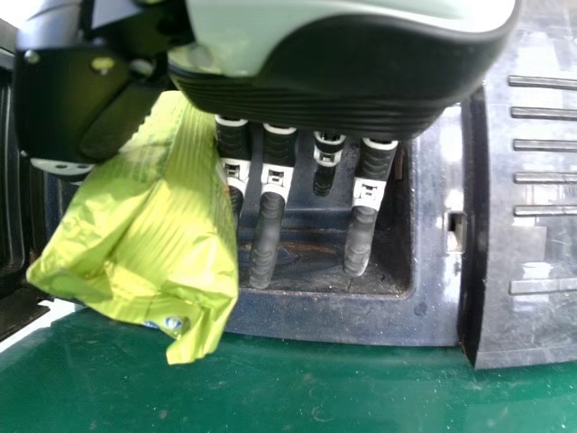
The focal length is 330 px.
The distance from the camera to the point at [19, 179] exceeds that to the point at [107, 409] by 3.0 inches.
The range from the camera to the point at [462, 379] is 6.5 inches.
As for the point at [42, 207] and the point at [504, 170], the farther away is the point at [42, 207].
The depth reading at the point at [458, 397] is 5.8 inches.
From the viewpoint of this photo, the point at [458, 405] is 5.6 inches away.
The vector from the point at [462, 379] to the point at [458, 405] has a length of 1.1 inches.
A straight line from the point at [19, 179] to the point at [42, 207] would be 1.5 inches long.
